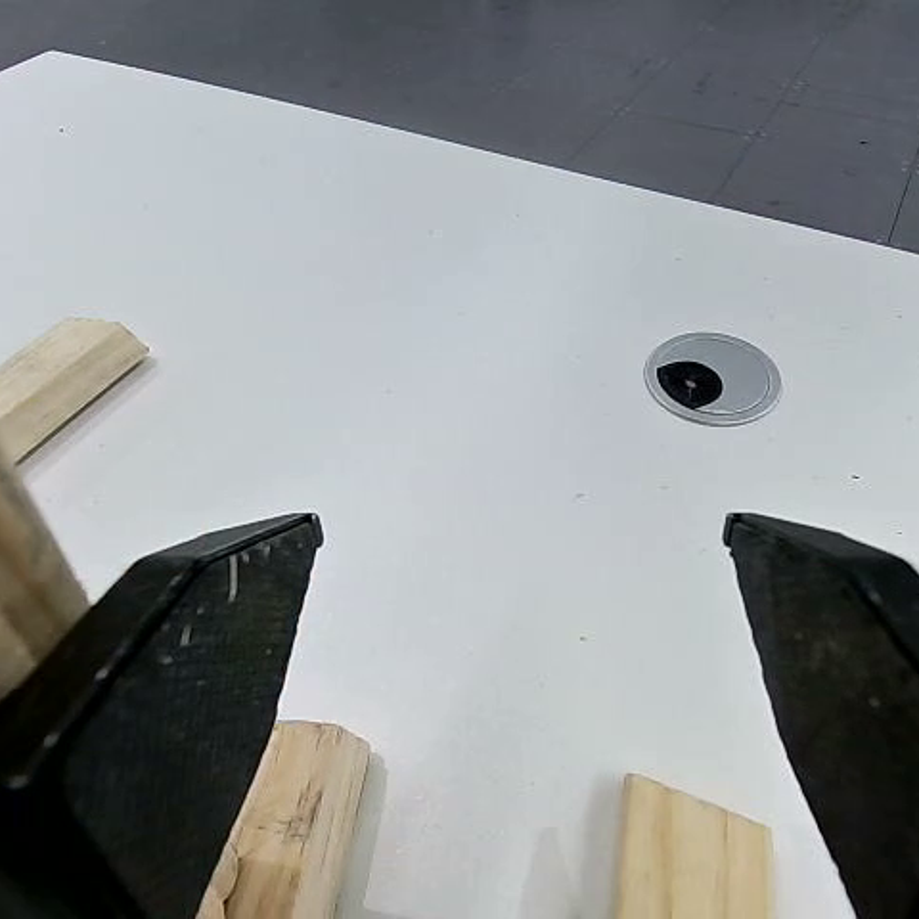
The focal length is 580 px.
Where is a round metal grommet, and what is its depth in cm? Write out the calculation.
Location: (711, 378)
Edges: (646, 380), (780, 380)
Span in pixels = 780 - 646 = 134 px
Physical span ≈ 5.8 cm
Depth = focal length · physical span / span in pixels = 580 · 5.8 / 134 = 25.1 cm
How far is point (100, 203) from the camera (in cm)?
35.8
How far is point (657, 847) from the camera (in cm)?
13.9
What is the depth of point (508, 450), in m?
0.238
